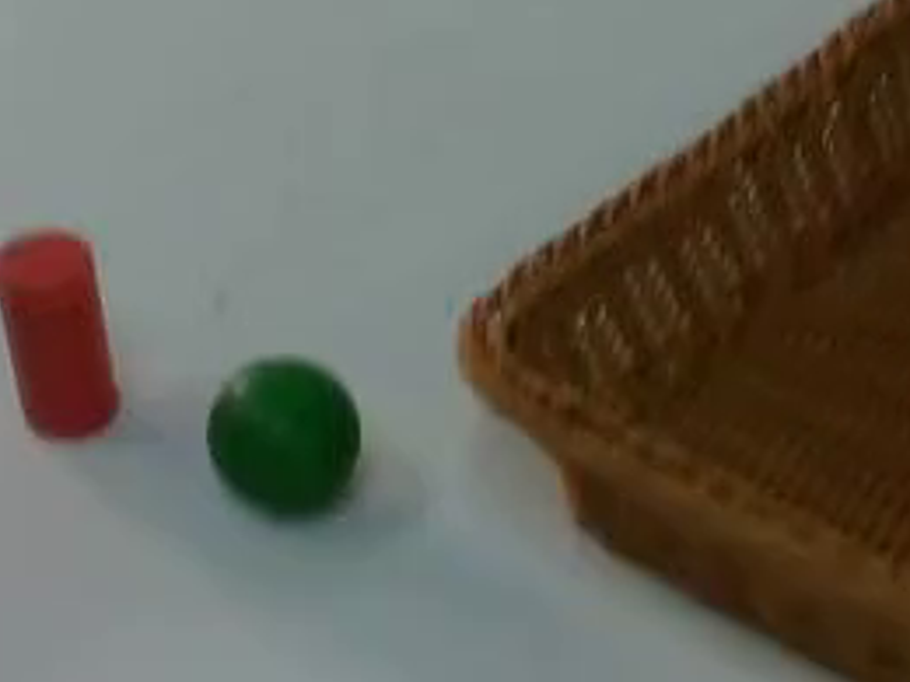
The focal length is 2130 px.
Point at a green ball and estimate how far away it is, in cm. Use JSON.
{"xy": [285, 417], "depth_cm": 58.3}
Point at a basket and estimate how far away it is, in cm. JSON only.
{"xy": [761, 361], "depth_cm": 63.4}
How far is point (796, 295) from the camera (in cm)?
65.8
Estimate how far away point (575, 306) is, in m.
0.59
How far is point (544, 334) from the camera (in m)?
0.59
